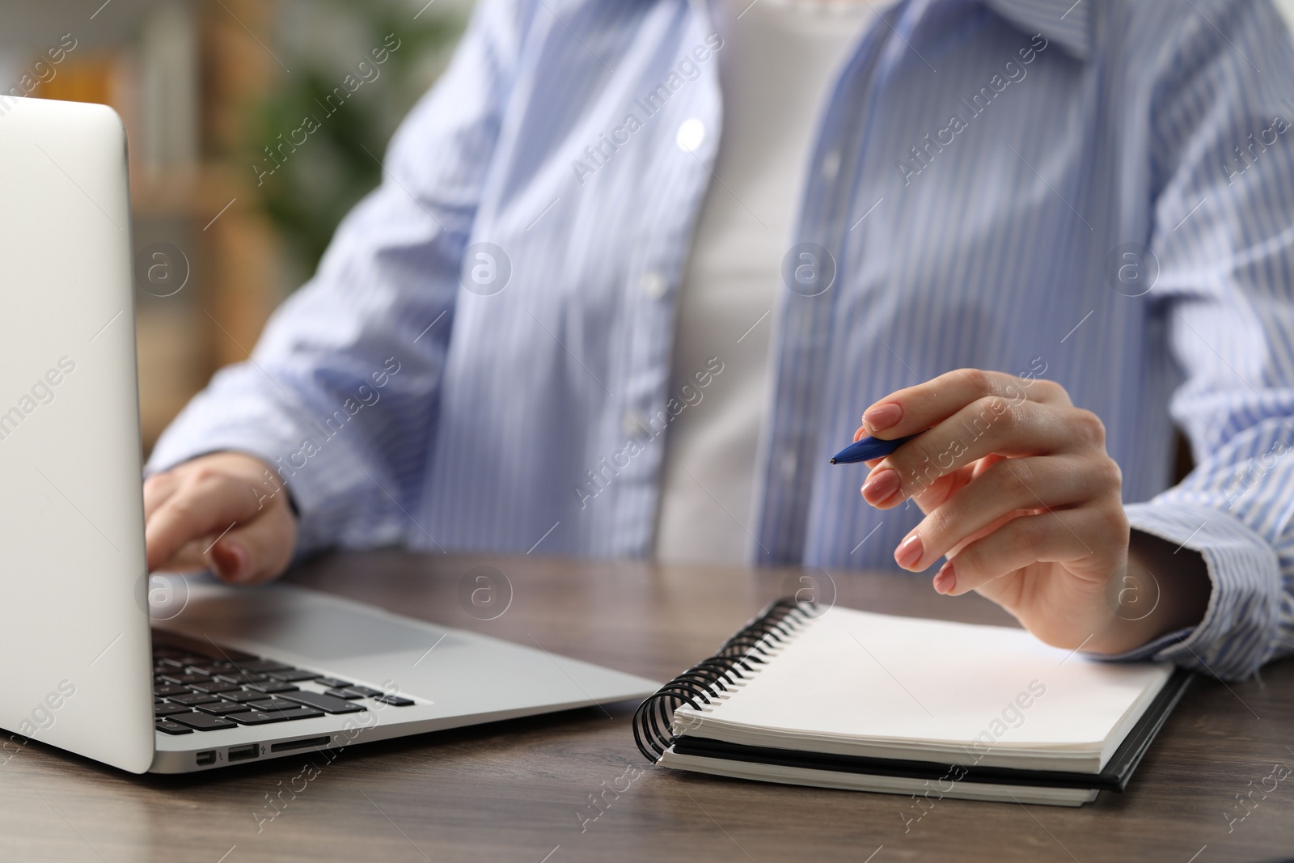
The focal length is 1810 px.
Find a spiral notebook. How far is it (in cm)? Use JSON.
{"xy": [910, 708], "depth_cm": 54.9}
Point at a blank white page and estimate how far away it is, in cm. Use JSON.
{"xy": [932, 690], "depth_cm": 56.9}
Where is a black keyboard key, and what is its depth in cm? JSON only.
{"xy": [276, 716], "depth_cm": 54.1}
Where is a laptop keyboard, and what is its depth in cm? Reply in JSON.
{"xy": [241, 688], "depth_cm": 57.4}
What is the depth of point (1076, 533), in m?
0.58
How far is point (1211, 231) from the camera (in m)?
0.85
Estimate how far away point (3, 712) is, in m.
0.54
